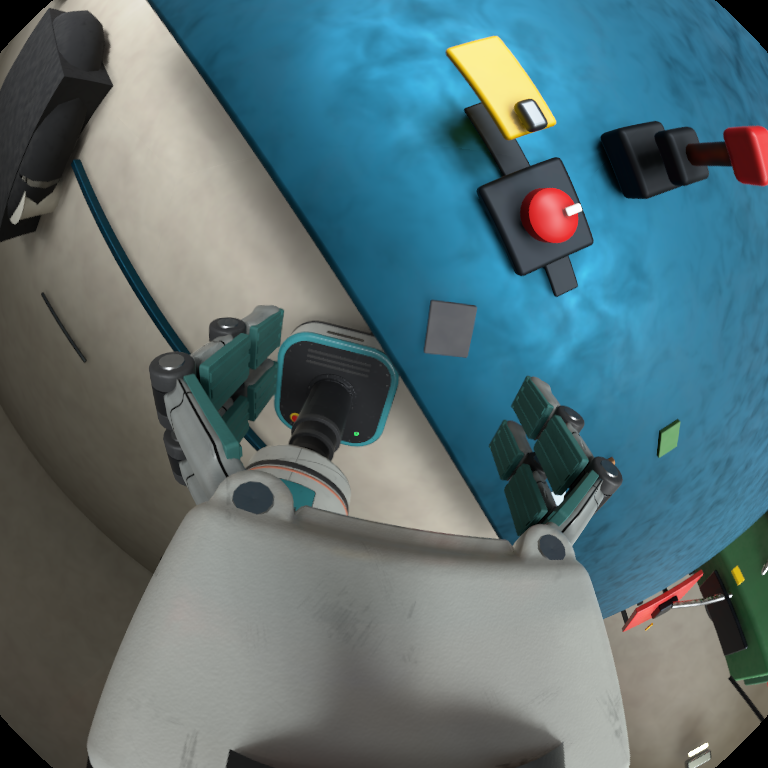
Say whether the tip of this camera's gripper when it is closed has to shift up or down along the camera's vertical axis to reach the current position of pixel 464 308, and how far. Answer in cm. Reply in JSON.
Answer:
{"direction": "up", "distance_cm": 7.8}

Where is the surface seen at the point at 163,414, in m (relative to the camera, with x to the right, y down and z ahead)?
(-0.067, 0.009, 0.075)

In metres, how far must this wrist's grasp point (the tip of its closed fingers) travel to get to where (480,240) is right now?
0.212

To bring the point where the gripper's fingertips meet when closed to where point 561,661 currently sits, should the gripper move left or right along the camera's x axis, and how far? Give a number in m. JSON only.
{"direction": "right", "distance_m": 0.022}

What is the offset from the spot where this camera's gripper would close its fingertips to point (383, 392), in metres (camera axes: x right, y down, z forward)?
(-0.009, 0.032, 0.984)

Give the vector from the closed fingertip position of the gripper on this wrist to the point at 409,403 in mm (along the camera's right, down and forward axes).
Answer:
(109, 89, 1239)

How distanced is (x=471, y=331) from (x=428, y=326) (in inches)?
1.85

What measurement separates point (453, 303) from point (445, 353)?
2.24 inches

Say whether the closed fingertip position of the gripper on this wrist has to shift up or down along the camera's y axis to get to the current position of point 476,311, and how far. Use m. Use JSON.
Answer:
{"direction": "up", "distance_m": 0.076}

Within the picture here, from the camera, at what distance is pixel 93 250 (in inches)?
40.86

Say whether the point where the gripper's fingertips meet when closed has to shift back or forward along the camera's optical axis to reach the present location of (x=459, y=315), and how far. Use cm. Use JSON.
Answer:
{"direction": "forward", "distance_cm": 15.9}

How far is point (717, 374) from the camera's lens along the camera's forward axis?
1.019 feet

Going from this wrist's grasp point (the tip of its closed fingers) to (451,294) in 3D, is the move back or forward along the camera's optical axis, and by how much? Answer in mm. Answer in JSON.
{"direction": "forward", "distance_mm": 157}

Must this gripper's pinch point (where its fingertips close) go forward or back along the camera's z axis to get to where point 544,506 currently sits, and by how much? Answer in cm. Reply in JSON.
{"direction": "back", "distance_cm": 4.5}

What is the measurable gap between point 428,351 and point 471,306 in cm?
6.8

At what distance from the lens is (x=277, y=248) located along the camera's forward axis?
1.072 metres

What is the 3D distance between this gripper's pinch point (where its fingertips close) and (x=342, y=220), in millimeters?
211

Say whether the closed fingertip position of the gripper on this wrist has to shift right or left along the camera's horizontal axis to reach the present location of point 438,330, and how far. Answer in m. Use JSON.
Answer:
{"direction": "right", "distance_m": 0.051}

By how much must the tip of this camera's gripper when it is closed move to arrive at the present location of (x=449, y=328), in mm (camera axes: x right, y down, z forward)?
(63, -59, 167)

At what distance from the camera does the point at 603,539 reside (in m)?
0.541
